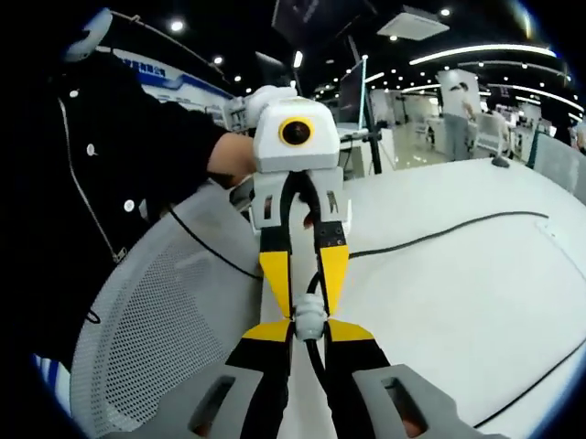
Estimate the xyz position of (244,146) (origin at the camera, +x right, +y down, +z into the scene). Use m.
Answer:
(-0.089, -0.132, 0.289)

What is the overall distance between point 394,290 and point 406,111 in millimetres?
6080

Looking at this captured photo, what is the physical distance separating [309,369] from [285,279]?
0.116 metres

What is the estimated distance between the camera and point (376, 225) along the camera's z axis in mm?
348

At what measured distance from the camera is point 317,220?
15.4cm

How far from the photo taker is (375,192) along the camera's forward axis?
0.473 meters

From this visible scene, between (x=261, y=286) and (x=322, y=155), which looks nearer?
(x=322, y=155)

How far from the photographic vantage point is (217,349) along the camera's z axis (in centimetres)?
17.6

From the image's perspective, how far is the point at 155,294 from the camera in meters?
0.157

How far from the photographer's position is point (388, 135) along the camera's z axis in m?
1.687

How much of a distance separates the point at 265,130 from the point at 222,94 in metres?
4.581

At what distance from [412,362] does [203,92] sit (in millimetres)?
4098

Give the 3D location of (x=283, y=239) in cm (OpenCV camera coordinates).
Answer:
(-1.2, 0.9, 14.4)

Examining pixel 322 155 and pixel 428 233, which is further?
pixel 428 233

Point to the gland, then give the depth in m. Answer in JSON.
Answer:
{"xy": [310, 317], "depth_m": 0.109}

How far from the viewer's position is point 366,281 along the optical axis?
245 millimetres

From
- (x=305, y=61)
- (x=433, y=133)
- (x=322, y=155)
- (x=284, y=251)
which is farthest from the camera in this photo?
(x=305, y=61)

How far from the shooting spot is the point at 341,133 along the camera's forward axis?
0.530m
